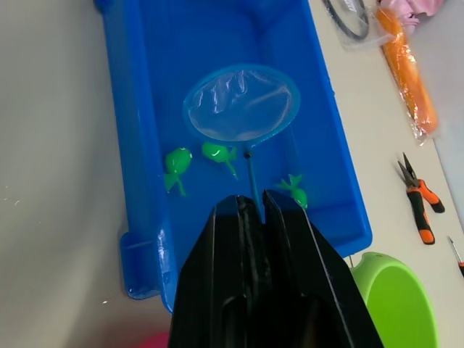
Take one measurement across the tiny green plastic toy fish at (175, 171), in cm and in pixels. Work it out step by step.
Actual size ≈ 3.2 cm
Edges: (173, 186), (180, 148)
Size in pixels = √((180 − 173)² + (186 − 148)²) = 39 px
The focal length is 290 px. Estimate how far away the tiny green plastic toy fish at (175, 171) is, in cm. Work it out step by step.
Depth = focal length × actual size ÷ size in pixels = 290 × 3.2 ÷ 39 = 23.8 cm
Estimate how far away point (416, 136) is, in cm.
56.2
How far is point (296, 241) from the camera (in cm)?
6.5
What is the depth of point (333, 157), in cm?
26.4
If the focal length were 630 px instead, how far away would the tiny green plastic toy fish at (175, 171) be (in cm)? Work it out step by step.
Depth = focal length × actual size ÷ size in pixels = 630 × 3.2 ÷ 39 = 51.7 cm
